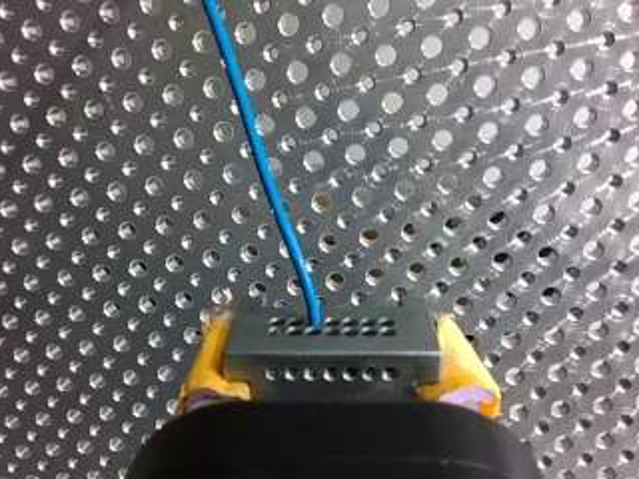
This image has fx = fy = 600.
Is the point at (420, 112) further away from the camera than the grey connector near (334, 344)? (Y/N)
Y.

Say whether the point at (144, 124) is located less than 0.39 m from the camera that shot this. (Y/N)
Y.

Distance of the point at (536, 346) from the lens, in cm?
Close to 29.2 cm.

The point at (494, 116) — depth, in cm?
Maybe 26.7 cm.

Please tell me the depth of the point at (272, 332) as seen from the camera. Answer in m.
The depth is 0.118 m.

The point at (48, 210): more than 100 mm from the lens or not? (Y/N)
Y.

